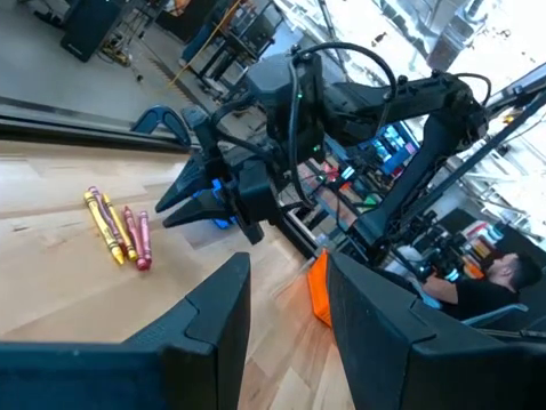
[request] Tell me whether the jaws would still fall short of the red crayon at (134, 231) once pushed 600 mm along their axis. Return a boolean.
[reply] False
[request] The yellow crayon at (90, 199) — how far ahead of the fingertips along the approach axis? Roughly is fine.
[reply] 261 mm.
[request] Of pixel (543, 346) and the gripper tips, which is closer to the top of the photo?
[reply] The gripper tips.
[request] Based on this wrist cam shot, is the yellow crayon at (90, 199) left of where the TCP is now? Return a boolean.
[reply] True
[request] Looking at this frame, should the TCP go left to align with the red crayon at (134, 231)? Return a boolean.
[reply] True
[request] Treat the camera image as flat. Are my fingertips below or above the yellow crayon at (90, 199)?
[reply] Below.
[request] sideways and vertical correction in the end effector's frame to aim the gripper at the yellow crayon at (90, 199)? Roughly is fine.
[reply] Left: 184 mm / down: 66 mm.
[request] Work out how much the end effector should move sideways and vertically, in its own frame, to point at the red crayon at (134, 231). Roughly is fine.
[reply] Left: 144 mm / down: 102 mm.
